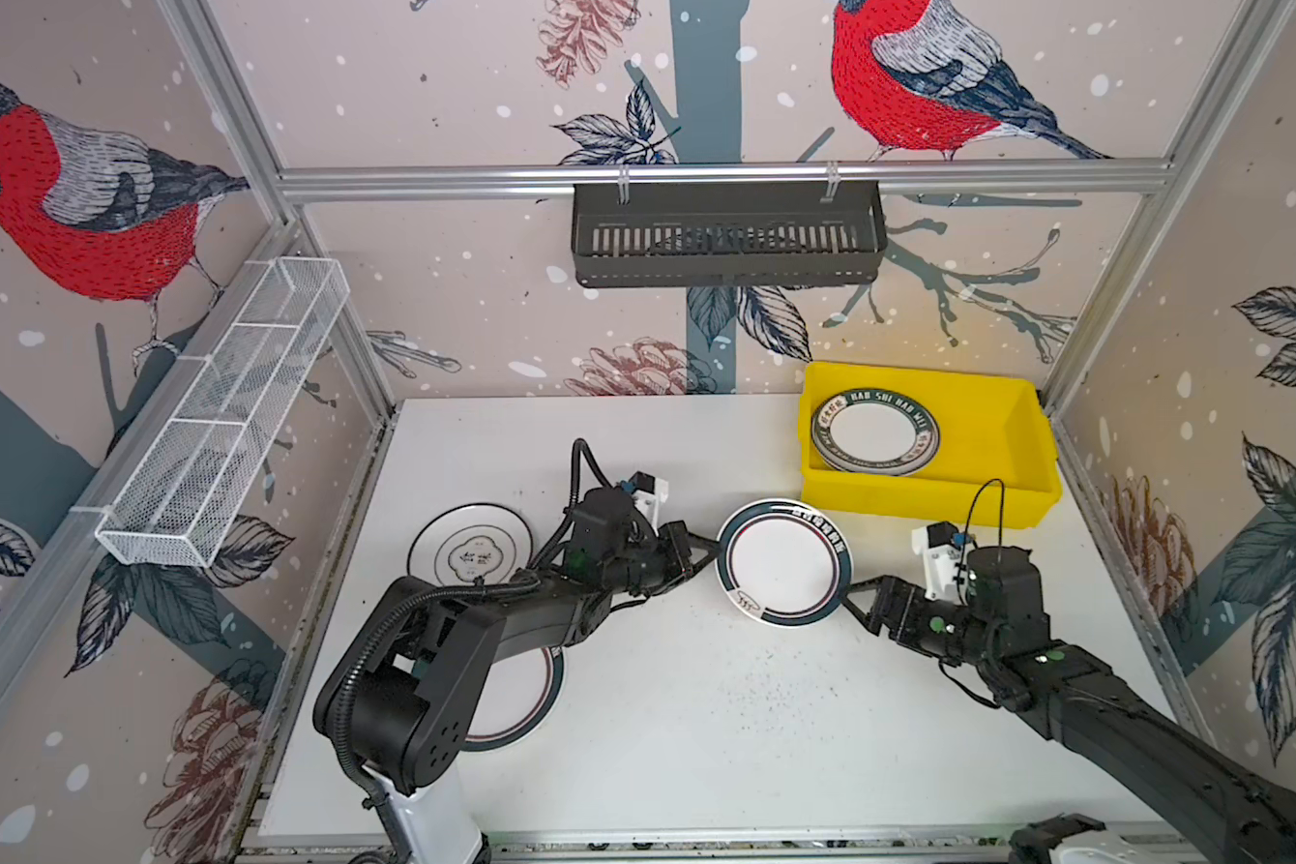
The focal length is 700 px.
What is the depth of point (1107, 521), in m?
1.13
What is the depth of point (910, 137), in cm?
96.1
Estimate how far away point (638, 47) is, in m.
0.88
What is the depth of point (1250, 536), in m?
0.83
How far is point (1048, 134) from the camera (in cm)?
95.0
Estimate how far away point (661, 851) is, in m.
0.80
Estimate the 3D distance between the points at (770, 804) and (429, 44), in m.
0.99
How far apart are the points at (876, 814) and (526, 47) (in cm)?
101.1
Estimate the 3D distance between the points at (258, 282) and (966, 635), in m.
0.94
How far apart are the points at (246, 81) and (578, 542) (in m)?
0.72
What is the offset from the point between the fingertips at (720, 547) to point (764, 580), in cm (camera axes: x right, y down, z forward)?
5.8, 4.4, 0.0
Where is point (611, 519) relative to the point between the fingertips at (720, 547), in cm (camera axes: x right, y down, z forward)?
-12.5, -5.0, -16.4
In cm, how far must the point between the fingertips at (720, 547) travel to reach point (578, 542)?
22.7
